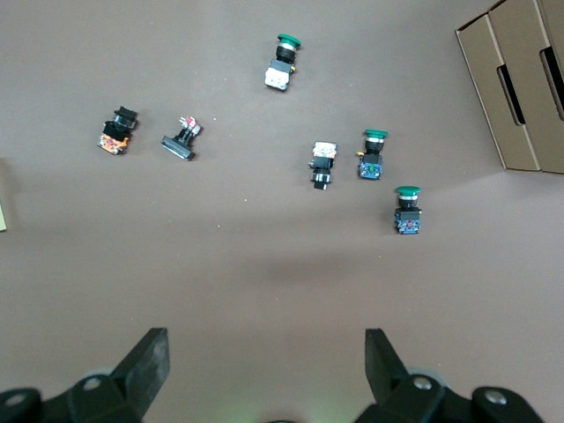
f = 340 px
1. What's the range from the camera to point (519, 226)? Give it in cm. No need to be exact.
Approx. 58 cm.
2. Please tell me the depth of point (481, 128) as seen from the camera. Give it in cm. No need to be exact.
Approx. 55 cm.
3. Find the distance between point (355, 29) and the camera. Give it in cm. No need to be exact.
Approx. 53 cm.
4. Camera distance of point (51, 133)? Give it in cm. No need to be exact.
Approx. 58 cm.
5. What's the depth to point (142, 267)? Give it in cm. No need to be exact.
Approx. 62 cm.
